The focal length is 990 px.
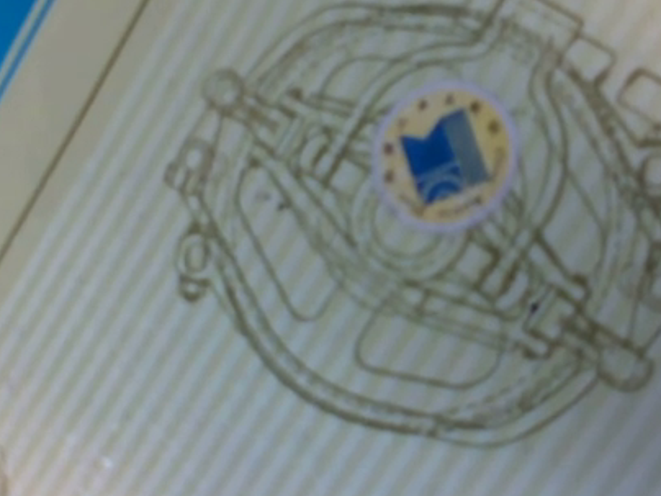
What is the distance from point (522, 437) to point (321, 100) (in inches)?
2.31

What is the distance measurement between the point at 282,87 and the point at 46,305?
5.2cm

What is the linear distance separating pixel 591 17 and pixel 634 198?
2.6 cm

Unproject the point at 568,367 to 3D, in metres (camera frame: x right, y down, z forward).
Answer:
(0.033, 0.017, 0.137)

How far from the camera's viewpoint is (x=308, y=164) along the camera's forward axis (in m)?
0.151

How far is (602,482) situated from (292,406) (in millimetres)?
47

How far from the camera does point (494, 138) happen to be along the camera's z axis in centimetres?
14.1

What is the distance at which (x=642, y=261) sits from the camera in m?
0.134

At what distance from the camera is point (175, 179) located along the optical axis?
15.8 cm

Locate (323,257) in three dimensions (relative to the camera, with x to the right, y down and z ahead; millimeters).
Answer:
(-1, 1, 147)

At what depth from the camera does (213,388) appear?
0.154 m

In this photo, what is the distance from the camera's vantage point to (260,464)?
0.494ft

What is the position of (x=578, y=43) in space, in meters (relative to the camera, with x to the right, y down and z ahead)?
(0.035, -0.029, 0.140)

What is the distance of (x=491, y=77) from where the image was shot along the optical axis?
143 millimetres

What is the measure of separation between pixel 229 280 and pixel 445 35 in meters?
0.049

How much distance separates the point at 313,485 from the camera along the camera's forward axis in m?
0.147

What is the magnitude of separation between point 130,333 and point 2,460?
31mm

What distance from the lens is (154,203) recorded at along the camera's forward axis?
0.159 m
